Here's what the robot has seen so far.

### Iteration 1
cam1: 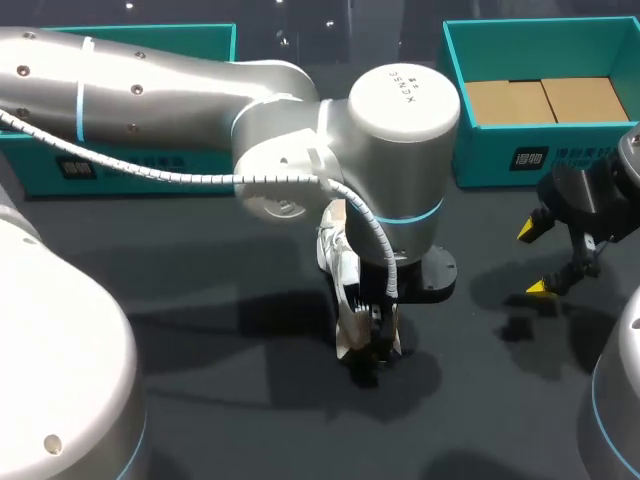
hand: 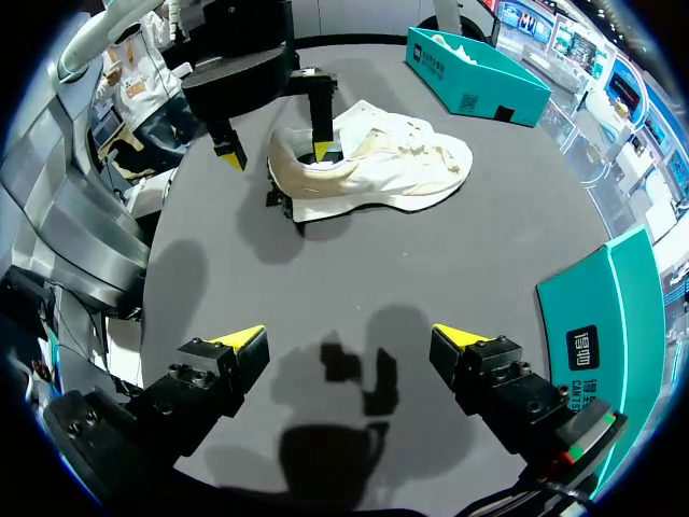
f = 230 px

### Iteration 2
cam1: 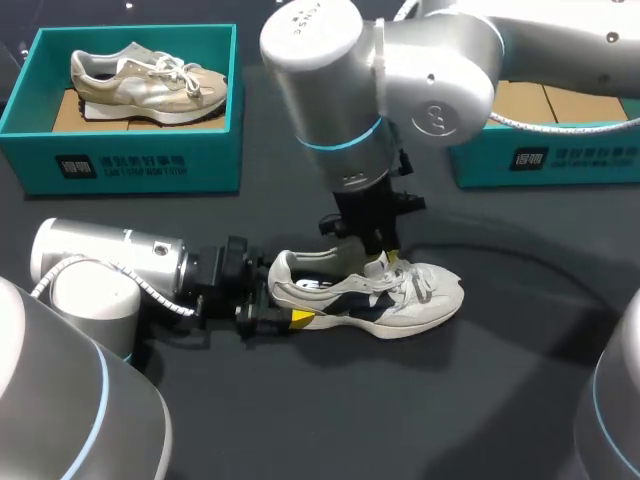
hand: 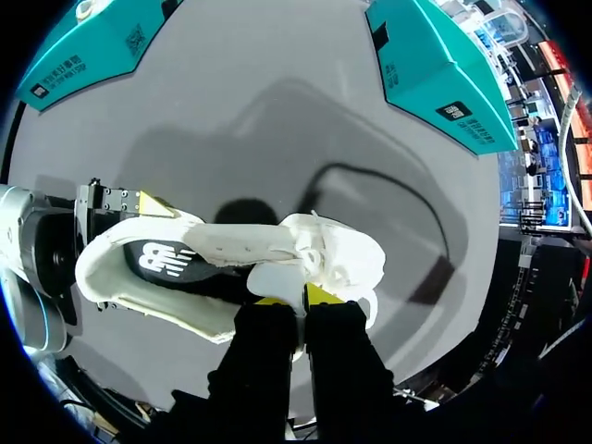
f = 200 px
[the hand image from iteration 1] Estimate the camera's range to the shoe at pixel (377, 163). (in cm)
24.5 cm
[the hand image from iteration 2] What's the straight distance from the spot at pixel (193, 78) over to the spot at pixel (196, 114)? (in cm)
6.0 cm
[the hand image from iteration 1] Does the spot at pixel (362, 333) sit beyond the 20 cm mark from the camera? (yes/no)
Yes
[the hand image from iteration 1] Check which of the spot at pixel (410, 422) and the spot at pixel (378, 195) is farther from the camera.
The spot at pixel (378, 195)
